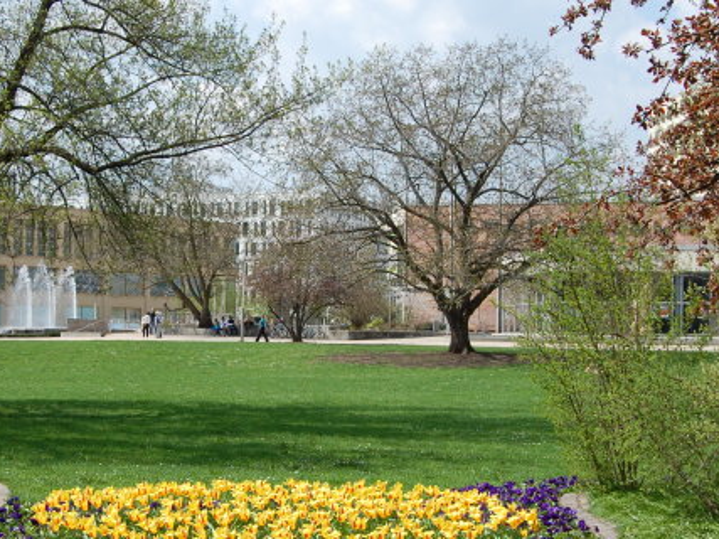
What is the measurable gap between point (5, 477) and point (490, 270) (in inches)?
981

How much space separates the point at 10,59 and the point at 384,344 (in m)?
30.6

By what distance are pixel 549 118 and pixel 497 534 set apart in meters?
28.0

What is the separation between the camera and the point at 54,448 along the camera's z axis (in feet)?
44.6

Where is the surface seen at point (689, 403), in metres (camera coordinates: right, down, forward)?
(2.54, 1.03, 8.71)

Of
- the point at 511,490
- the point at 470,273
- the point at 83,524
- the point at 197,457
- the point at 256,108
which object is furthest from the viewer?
the point at 470,273

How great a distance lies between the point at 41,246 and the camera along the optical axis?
18240 millimetres

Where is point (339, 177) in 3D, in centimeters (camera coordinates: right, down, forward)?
(-64, -288, 3484)

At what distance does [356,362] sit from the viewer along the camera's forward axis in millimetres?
35317

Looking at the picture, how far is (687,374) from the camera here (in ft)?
30.4

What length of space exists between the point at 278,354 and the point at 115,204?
74.3ft

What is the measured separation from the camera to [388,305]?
69.2 m

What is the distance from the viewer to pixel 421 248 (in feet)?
121

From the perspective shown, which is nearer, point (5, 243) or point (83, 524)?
point (83, 524)

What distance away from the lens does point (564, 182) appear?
10537mm

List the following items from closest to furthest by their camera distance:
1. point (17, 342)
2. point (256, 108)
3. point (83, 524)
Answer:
point (83, 524)
point (256, 108)
point (17, 342)

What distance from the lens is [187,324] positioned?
6826 centimetres

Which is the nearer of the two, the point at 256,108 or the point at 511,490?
the point at 511,490

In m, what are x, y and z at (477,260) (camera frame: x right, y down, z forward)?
(3.51, -0.28, 33.39)

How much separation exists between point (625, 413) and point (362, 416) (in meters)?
9.94

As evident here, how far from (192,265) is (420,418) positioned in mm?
7502

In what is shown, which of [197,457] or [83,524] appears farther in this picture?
[197,457]

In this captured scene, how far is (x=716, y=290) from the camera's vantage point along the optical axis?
6.48m
